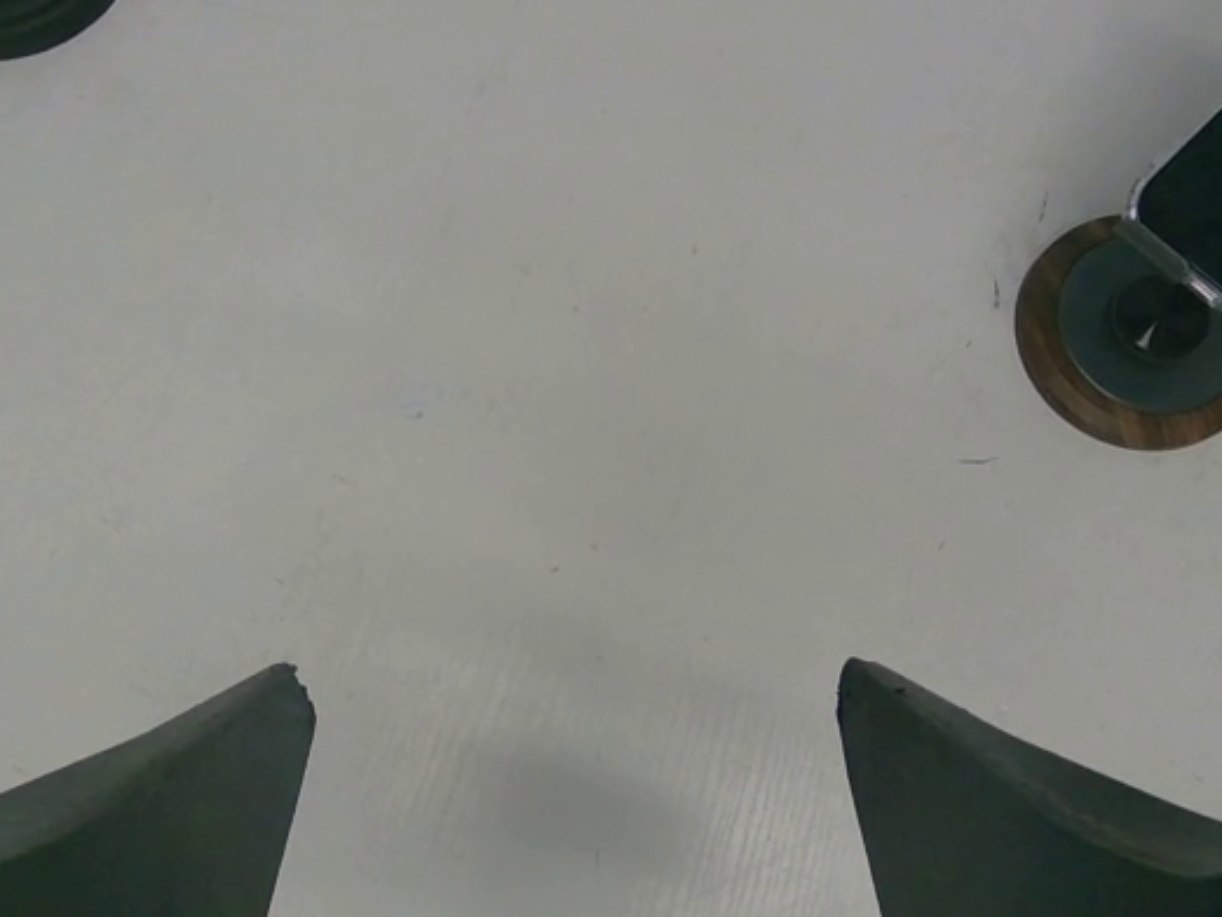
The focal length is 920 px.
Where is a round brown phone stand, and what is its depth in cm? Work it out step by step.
Pixel: (1134, 362)
Edge pixels: (1032, 268), (1213, 432)
Apparent size = sqrt((1213 - 1032)**2 + (432 - 268)**2) = 244 px
True size ~ 8.9 cm
Depth = focal length * true size / apparent size = 920 * 8.9 / 244 = 33.6 cm
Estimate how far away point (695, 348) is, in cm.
34.4
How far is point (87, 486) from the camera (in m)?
0.336
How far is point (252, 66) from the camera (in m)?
0.370
